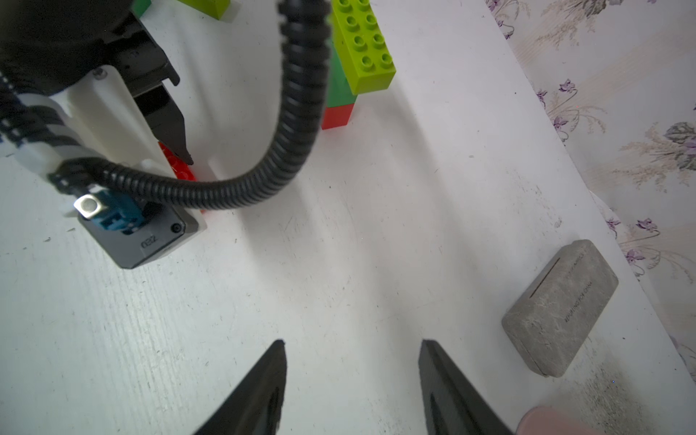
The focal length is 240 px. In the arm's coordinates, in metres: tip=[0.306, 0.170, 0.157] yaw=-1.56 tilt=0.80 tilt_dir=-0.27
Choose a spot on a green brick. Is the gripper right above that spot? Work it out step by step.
Green brick: at (359, 40)
Going straight down, the gripper lands at: (308, 320)
Offset right in the image ≈ 0.012 m
Offset up in the image ≈ 0.190 m
Image right, in the arm's axes = (cos(yaw), sin(yaw)) = (cos(-1.56), sin(-1.56)) = (0.011, -1.000)
Image up, in the arm's axes = (-sin(yaw), cos(yaw)) = (1.000, 0.011)
Move = offset right × image right + offset up × image up = 0.012 × (0.011, -1.000) + 0.190 × (1.000, 0.011) = (0.190, -0.010) m
New position = tip + move = (0.306, 0.170) + (0.190, -0.010) = (0.496, 0.160) m
Length of the move = √(0.190² + (-0.010)²) = 0.190 m
Lined up (within 0.02 m)? 0.190 ≥ 0.02, so no
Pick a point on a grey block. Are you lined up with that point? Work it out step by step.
Grey block: at (549, 320)
Going straight down, the gripper lands at: (308, 320)
Offset right in the image ≈ 0.257 m
Offset up in the image ≈ -0.002 m
Image right, in the arm's axes = (cos(yaw), sin(yaw)) = (cos(-1.56), sin(-1.56)) = (0.011, -1.000)
Image up, in the arm's axes = (-sin(yaw), cos(yaw)) = (1.000, 0.011)
Move = offset right × image right + offset up × image up = 0.257 × (0.011, -1.000) + (-0.002) × (1.000, 0.011) = (0.001, -0.257) m
New position = tip + move = (0.306, 0.170) + (0.001, -0.257) = (0.307, -0.087) m
Length of the move = √(0.001² + (-0.257)²) = 0.257 m
Lined up (within 0.02 m)? 0.257 ≥ 0.02, so no
